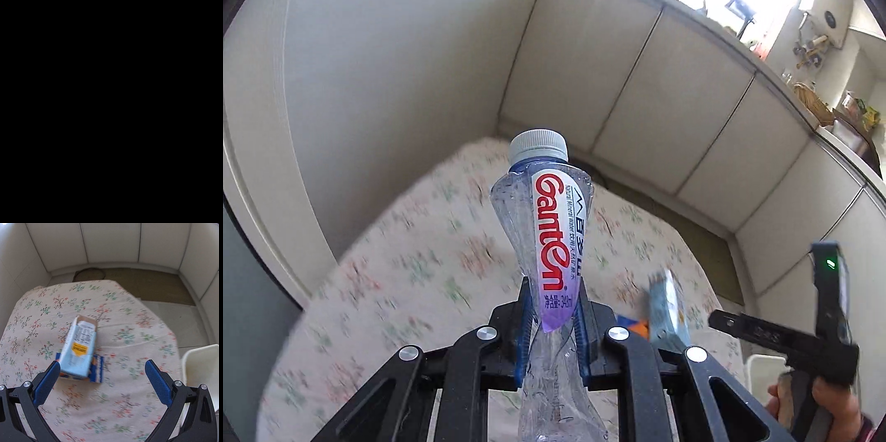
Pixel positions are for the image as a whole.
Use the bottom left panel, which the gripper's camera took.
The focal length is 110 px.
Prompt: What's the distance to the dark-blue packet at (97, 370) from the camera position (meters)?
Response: Roughly 0.201 m from the viewpoint.

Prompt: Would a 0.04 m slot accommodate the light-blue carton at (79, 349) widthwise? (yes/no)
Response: No.

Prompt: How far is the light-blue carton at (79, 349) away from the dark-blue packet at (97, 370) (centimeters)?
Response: I get 5.9 cm.

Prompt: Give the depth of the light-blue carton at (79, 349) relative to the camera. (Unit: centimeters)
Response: 18.0 cm or so.

